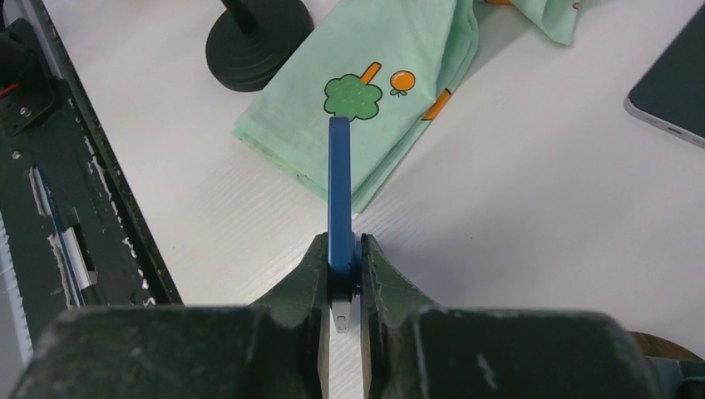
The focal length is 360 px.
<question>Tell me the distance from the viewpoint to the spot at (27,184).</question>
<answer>38 centimetres</answer>
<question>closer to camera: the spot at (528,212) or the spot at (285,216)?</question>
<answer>the spot at (528,212)</answer>
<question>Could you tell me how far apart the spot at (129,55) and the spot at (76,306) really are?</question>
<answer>28 centimetres</answer>
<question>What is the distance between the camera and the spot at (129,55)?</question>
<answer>41 centimetres</answer>
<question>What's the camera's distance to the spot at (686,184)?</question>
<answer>22 centimetres</answer>
